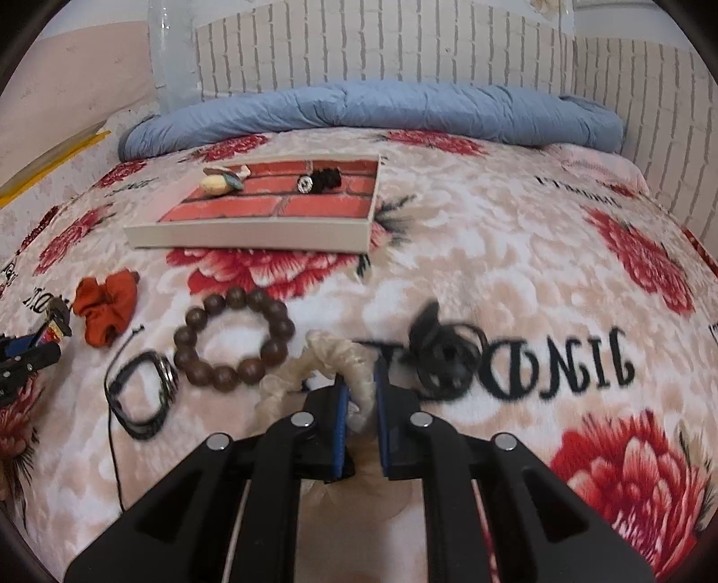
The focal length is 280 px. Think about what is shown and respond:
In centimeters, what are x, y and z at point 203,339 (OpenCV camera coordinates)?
(-12.2, 3.5, 18.9)

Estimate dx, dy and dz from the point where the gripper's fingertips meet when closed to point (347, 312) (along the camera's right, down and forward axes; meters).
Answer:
(-0.010, -0.023, 0.082)

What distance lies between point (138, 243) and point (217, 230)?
0.153m

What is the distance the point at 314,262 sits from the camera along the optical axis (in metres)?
0.259

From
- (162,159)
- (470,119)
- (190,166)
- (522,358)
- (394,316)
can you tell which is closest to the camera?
(522,358)

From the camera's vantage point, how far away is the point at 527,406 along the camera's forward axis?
0.140 meters

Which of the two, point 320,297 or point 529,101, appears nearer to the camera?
point 320,297

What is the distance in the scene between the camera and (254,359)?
16.2 cm

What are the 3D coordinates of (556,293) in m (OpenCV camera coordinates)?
(0.183, -0.001, 0.211)

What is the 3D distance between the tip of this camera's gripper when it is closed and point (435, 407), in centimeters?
5.7

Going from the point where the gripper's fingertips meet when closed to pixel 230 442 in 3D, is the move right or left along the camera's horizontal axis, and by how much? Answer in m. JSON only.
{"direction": "left", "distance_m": 0.037}

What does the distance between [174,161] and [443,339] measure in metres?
0.911

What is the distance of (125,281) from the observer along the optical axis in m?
0.192

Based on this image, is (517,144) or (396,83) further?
(396,83)

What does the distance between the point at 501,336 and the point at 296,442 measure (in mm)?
166

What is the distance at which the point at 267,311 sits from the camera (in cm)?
19.7

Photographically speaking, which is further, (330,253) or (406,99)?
(406,99)

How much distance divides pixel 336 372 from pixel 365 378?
13 mm

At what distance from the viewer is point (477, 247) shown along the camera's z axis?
10.43 inches

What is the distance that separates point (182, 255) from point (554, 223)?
48.9 centimetres

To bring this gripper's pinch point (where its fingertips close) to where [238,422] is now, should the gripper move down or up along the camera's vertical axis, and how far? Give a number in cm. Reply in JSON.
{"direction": "down", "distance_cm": 3.9}

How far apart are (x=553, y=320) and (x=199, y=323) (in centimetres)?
28.4

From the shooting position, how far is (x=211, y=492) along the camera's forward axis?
4.5 cm

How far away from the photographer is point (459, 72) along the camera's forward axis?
0.860m

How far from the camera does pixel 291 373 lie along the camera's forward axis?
12.0cm

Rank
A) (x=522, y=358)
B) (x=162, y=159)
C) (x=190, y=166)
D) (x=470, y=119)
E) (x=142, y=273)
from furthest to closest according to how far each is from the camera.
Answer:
1. (x=162, y=159)
2. (x=470, y=119)
3. (x=190, y=166)
4. (x=142, y=273)
5. (x=522, y=358)

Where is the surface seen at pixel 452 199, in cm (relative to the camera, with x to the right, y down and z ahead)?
(12.6, -12.9, 34.5)
